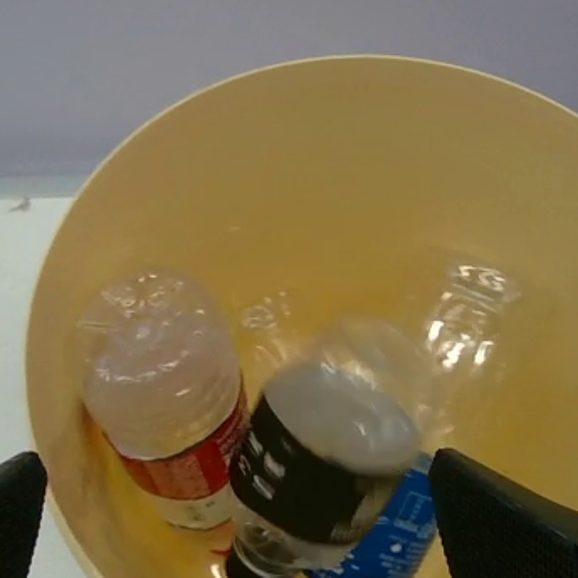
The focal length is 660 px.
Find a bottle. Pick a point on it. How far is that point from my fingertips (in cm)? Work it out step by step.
Where the fingertips would meet: pixel (237, 451), depth ≈ 14.9 cm
Bottle: pixel (153, 343), depth ≈ 24.6 cm
Forward = object depth - fingertip depth = 24.6 - 14.9 = 9.7 cm
Right of the fingertips ≈ -3.2 cm
Down from the fingertips ≈ -2.8 cm
Total distance = √(forward² + right² + down²) = √(9.7² + (-3.2)² + (-2.8)²) = 10.6 cm
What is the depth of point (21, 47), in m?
0.427
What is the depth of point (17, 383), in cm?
46.7
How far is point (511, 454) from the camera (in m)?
0.301
